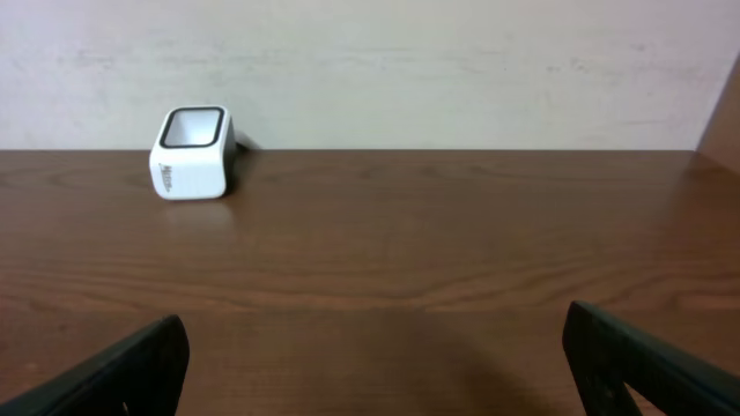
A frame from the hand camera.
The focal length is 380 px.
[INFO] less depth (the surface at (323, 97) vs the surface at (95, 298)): The surface at (95, 298)
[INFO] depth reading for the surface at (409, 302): 13 inches
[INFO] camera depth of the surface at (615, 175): 21 inches
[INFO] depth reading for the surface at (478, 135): 24 inches
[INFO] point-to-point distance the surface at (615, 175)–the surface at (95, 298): 26 inches
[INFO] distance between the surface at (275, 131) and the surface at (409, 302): 15 inches
